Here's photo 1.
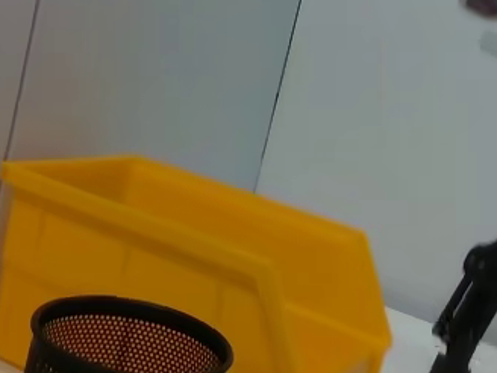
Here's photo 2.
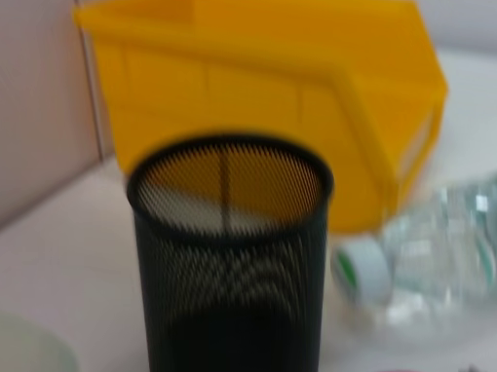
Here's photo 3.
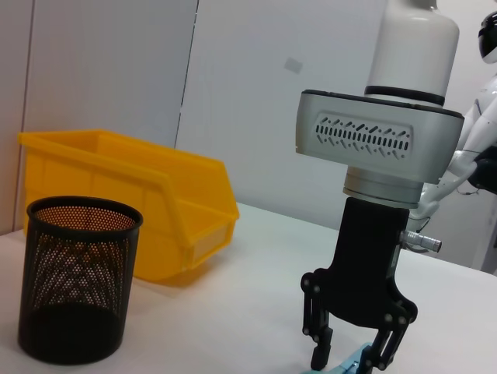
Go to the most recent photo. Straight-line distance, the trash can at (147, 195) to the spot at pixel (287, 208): 457 mm.
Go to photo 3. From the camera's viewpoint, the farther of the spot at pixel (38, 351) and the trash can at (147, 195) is the trash can at (147, 195).
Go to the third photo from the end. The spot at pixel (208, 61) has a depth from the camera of 778 mm.
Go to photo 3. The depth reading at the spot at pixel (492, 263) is 2034 mm.
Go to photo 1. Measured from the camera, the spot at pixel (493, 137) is 856 mm away.
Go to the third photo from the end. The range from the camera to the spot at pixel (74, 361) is 339 mm.
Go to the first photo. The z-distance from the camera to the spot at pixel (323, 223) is 594 mm.
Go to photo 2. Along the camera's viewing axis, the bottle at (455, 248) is 301 mm out.
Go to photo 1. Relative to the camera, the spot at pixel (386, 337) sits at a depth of 582 mm.
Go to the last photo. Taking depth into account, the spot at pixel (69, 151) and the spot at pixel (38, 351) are 211 mm apart.
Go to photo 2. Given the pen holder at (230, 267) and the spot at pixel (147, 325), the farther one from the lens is the spot at pixel (147, 325).
